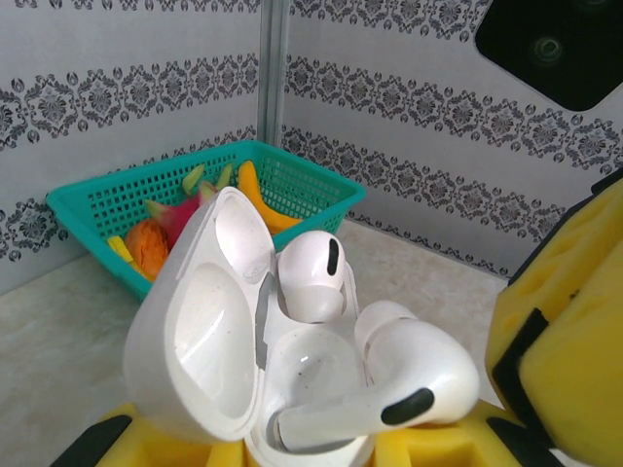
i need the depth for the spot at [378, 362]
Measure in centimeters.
6 cm
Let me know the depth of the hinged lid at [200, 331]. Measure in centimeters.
6 cm
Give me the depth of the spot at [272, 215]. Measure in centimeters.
55 cm
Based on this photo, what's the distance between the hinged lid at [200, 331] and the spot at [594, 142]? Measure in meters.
0.64 m
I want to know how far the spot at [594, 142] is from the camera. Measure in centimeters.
52 cm
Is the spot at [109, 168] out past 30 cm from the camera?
yes
